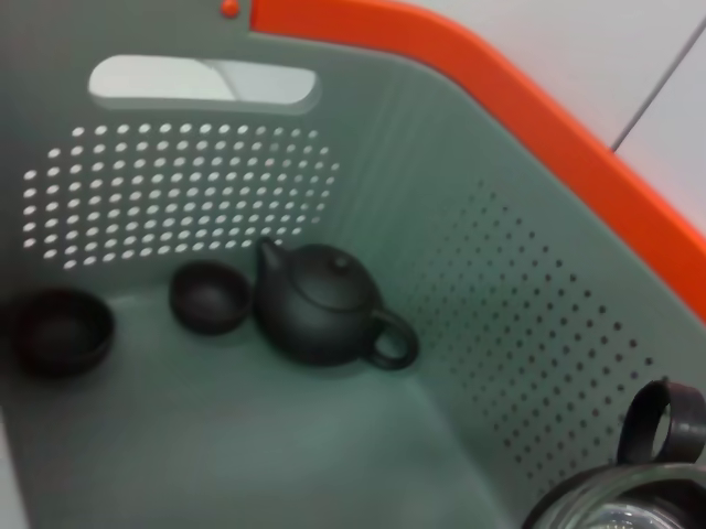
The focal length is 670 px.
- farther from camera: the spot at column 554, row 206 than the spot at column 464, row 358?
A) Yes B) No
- B
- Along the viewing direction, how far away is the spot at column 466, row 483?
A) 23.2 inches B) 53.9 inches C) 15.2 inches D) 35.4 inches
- C
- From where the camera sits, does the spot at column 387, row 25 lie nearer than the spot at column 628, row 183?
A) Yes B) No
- B
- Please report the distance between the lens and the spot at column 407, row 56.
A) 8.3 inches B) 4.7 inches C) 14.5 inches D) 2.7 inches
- C
